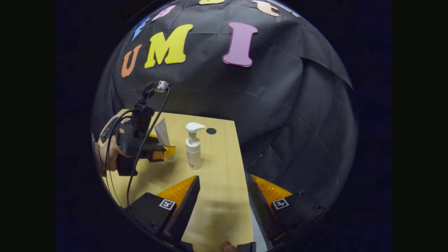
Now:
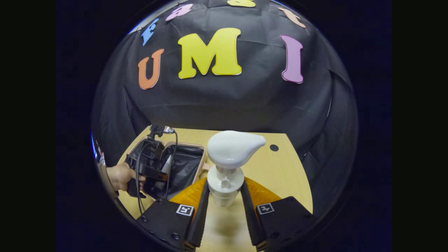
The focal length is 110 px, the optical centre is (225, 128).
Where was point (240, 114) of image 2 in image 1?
[185, 98]
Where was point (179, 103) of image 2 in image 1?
[141, 89]
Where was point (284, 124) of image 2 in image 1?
[232, 110]
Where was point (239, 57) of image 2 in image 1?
[185, 48]
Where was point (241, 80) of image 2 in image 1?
[184, 66]
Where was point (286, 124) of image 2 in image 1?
[234, 111]
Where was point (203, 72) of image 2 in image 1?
[159, 62]
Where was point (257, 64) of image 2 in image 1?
[199, 52]
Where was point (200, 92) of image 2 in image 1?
[155, 78]
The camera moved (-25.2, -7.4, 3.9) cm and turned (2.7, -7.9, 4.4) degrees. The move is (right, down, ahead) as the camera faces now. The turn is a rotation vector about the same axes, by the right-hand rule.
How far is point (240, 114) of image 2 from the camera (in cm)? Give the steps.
Same point in image 1: (185, 98)
Lens distortion: too large to triangulate
Depth: about 61.5 cm
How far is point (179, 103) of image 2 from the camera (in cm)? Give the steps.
Same point in image 1: (141, 89)
Lens distortion: too large to triangulate
Depth: about 63.5 cm
